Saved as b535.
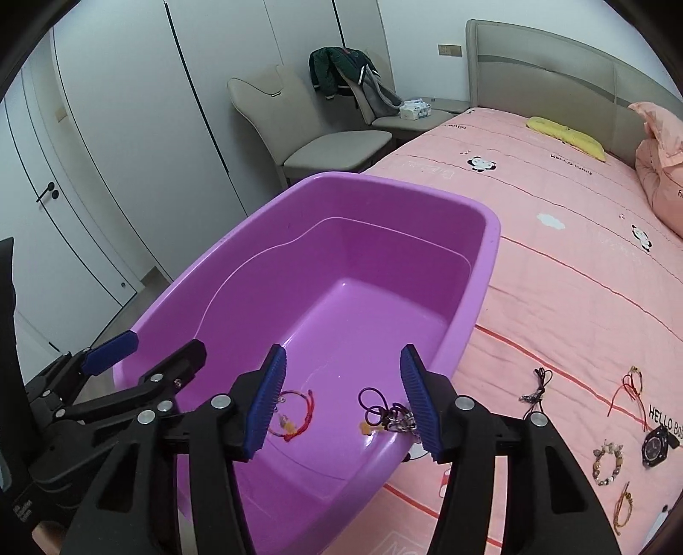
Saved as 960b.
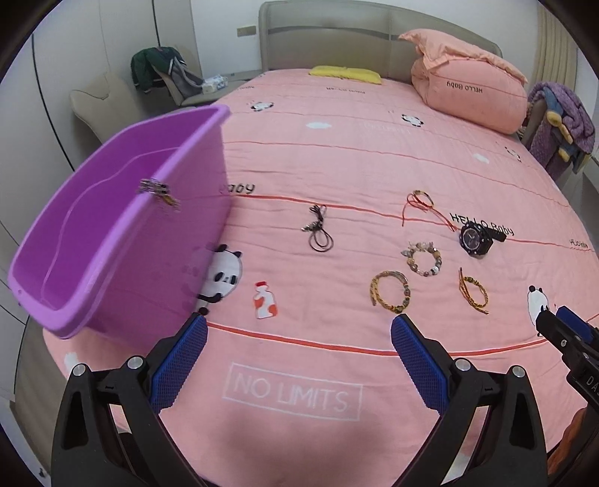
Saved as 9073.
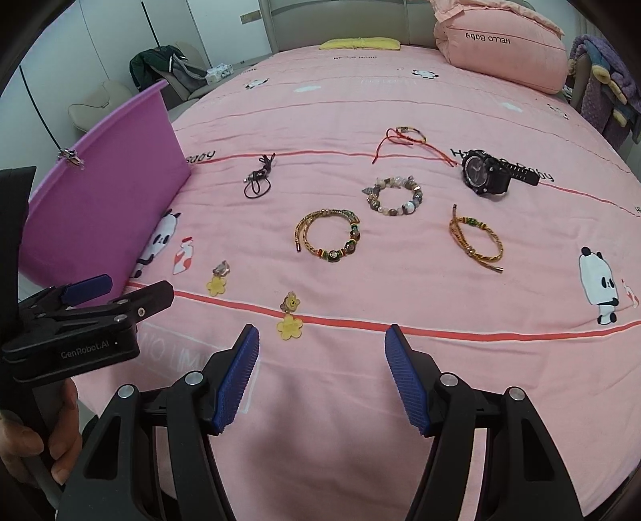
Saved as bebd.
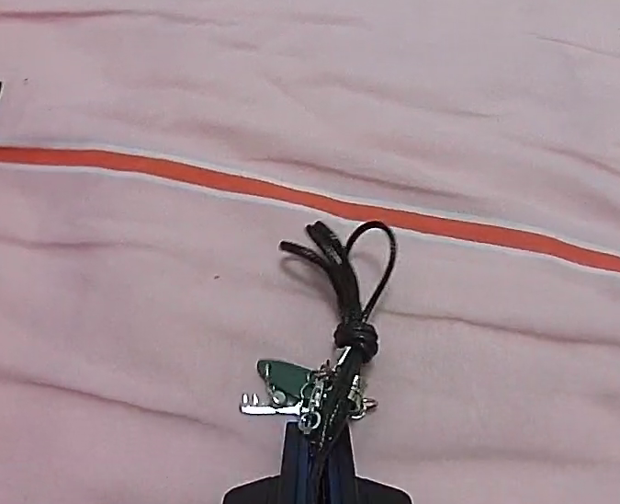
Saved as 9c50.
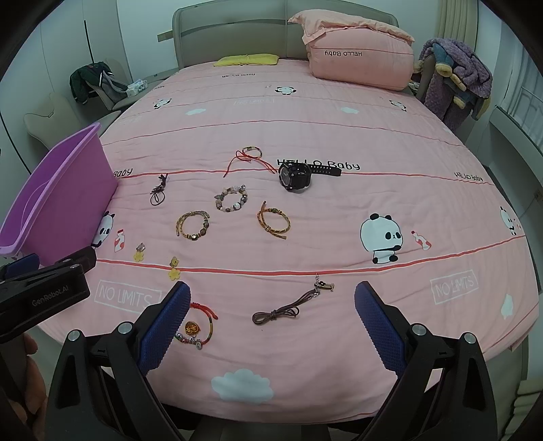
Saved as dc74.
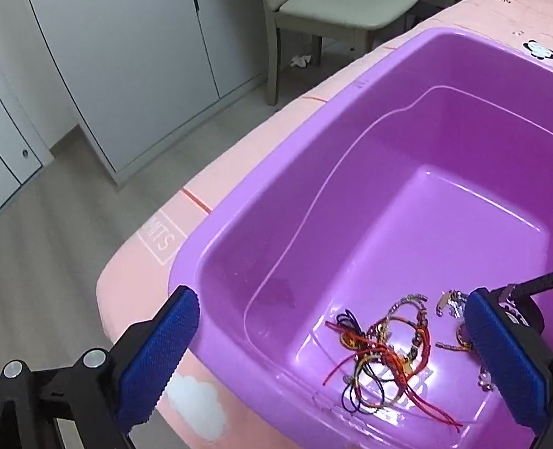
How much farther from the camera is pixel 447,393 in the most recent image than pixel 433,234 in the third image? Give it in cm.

3.3 cm.

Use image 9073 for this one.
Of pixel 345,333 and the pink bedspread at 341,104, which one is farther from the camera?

The pink bedspread at 341,104.

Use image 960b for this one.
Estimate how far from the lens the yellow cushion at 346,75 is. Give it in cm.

113.0 cm.

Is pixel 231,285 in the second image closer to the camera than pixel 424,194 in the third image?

Nope.

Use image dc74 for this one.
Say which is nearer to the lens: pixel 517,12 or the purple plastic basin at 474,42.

The purple plastic basin at 474,42.

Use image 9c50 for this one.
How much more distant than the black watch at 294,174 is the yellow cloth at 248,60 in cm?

75.2 cm.

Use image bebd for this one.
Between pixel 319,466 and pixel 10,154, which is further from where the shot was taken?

Pixel 10,154.

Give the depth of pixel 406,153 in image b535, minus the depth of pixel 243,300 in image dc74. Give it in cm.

56.5 cm.

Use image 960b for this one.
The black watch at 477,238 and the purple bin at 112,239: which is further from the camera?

The black watch.

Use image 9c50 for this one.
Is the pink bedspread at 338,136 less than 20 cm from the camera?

Nope.

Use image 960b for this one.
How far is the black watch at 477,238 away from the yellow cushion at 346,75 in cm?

136.6 cm.

